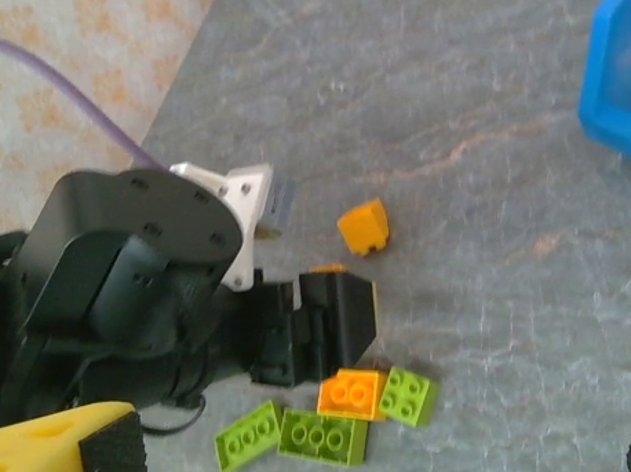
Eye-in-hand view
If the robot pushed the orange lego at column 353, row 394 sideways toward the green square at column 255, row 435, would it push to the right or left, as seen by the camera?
left
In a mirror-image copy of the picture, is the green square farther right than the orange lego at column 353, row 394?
yes
